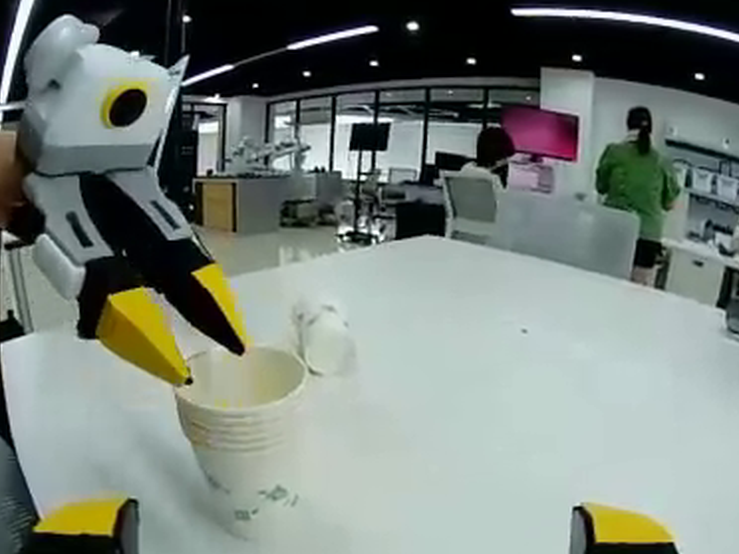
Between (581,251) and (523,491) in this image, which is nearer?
(523,491)

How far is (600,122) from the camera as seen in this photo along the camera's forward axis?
13.393 ft

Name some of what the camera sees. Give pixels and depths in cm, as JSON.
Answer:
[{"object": "tipped cup", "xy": [322, 334], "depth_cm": 41.9}]

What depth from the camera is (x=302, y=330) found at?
43.3 cm

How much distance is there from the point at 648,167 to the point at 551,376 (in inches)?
83.01

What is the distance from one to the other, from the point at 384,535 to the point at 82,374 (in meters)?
0.35

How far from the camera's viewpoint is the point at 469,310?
661 millimetres

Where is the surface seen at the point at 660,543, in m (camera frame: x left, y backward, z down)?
(-0.067, -0.063, 0.058)

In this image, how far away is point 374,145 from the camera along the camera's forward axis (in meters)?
4.17

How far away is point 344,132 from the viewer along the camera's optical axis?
508.1 cm

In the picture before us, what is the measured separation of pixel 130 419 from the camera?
0.31 metres

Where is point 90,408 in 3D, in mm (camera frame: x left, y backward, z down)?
(255, -309, 118)

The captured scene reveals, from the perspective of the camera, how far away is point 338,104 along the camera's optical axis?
5.14 meters

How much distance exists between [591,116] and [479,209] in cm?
301.4

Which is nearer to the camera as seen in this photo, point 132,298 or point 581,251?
point 132,298

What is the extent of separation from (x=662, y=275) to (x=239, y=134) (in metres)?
4.82

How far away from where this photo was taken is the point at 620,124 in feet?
13.04

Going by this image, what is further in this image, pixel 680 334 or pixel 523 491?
pixel 680 334
